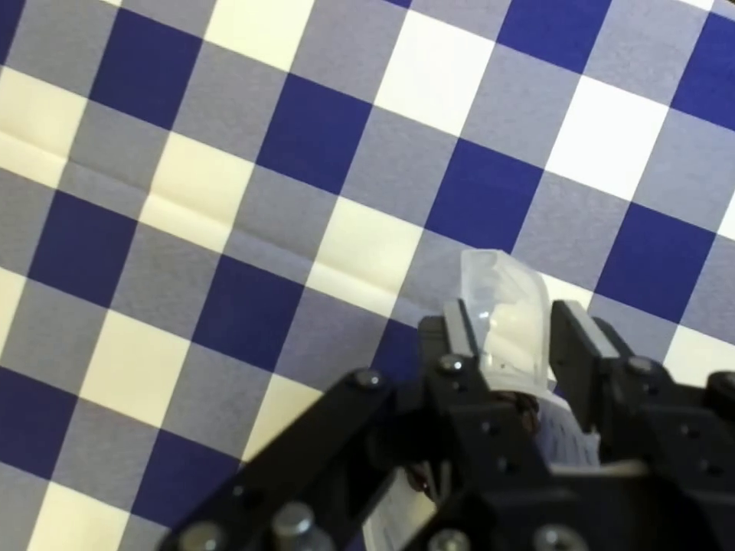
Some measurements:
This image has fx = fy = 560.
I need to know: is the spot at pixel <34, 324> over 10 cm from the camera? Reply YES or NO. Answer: YES.
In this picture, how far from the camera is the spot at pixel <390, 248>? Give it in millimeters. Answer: About 259 mm.
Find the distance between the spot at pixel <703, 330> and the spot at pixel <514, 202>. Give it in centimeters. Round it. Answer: About 10 cm.
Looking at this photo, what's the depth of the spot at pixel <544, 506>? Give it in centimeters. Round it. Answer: About 8 cm.
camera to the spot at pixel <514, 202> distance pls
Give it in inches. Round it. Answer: About 10 in.
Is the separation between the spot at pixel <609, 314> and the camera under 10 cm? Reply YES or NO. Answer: NO.
